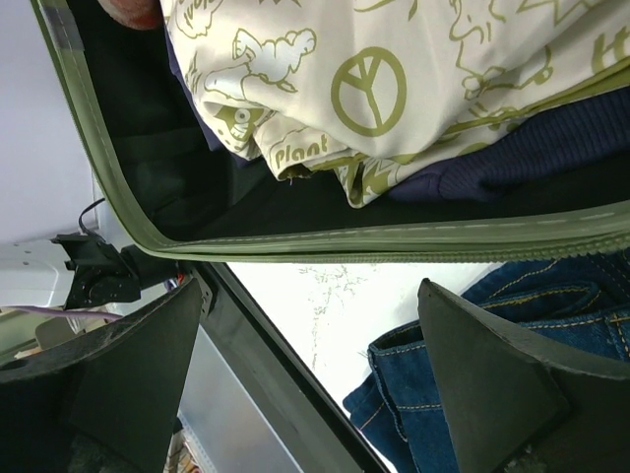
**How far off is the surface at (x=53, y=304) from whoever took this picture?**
423 mm

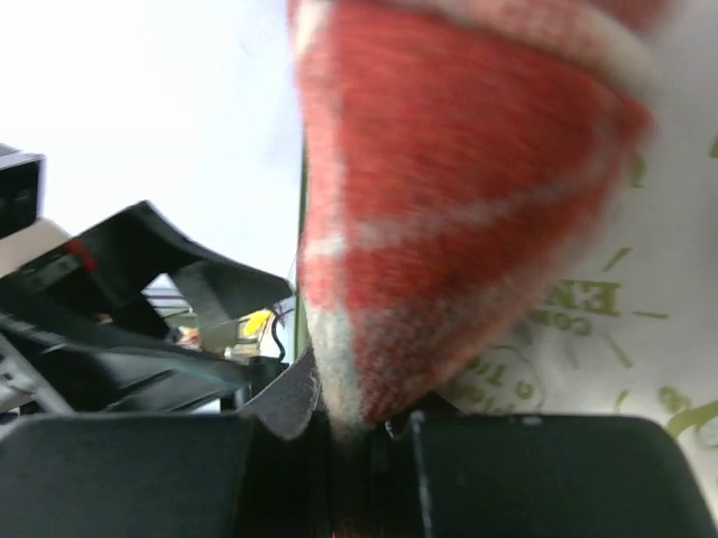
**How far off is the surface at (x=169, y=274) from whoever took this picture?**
302 mm

